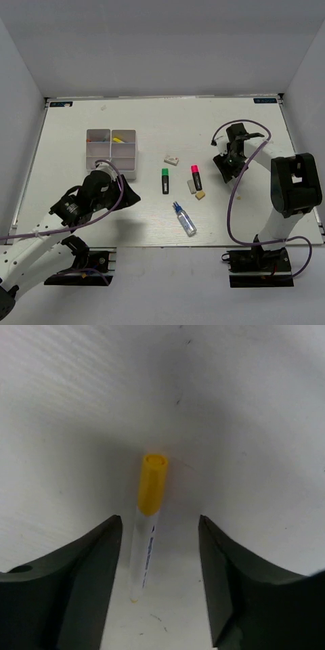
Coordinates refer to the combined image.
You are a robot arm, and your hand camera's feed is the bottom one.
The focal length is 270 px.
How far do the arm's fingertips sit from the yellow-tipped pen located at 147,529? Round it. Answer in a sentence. The gap is 1 cm.
